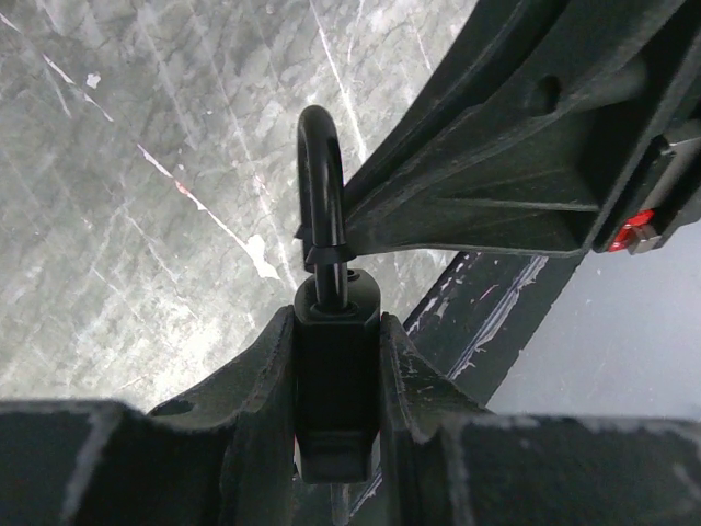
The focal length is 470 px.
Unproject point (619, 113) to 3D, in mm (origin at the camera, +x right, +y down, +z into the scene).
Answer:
(64, -35, 109)

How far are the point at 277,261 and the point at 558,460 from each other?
289 mm

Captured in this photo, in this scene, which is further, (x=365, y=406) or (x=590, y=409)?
(x=590, y=409)

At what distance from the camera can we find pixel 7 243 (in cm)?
24.3

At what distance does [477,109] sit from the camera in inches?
4.54

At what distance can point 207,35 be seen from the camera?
275 millimetres

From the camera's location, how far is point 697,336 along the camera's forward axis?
609mm

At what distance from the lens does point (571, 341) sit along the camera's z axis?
0.471m

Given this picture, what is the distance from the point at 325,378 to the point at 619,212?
0.303 feet

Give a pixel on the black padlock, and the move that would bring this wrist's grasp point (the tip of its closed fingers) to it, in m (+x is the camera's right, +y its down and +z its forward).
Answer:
(322, 175), offset (-0.005, -0.040, -0.033)

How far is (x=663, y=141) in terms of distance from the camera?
10.6 centimetres

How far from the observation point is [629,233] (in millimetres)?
136

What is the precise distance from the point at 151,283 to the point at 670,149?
0.848 ft

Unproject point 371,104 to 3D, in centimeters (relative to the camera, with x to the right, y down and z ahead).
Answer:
(1.5, -11.1, 33.2)

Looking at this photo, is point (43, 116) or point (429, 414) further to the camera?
point (43, 116)

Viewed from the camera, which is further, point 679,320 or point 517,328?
point 679,320

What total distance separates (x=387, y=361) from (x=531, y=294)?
365 mm

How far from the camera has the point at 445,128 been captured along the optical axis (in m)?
0.124
